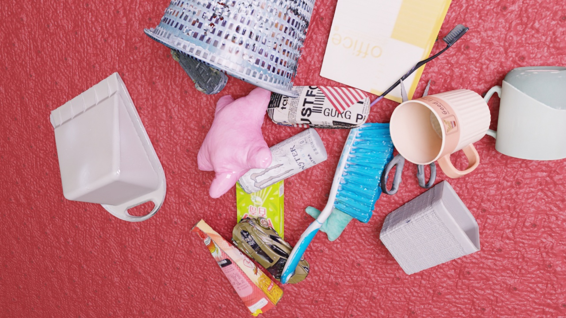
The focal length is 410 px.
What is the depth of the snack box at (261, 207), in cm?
74.5
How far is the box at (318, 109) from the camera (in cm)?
62.1
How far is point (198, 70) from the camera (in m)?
0.67
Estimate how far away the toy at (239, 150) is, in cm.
64.8
